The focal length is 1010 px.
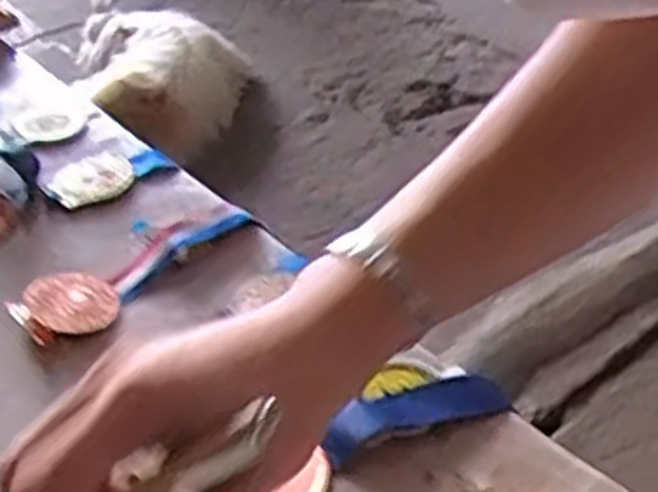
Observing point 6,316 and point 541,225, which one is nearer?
point 541,225

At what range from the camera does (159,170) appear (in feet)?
2.205

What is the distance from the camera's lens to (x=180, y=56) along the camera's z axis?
6.809ft

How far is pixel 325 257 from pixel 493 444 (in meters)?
0.137

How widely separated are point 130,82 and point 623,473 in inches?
45.63

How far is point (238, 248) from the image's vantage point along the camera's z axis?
60.5 cm

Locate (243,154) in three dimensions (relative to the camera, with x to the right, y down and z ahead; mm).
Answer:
(-173, -186, 2026)

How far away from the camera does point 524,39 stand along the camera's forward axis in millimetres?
2447

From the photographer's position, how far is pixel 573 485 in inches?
18.16

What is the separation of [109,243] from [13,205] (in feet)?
0.262

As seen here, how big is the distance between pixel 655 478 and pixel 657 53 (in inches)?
45.38

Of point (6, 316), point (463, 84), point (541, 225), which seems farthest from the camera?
point (463, 84)

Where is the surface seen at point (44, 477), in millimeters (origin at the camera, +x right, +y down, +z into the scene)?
(-91, 74, 325)

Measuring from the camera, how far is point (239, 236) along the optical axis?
0.613 metres

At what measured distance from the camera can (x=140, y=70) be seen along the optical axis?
2018mm

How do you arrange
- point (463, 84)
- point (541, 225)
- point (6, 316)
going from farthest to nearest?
point (463, 84)
point (6, 316)
point (541, 225)

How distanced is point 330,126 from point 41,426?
6.084 ft

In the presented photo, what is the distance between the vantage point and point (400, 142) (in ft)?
6.979

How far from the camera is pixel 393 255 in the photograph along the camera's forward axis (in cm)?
38.9

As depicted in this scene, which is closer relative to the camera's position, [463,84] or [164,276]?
[164,276]

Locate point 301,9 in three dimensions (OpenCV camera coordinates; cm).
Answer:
(-7.4, -62.5, 263.0)

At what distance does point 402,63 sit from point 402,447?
197.5 cm
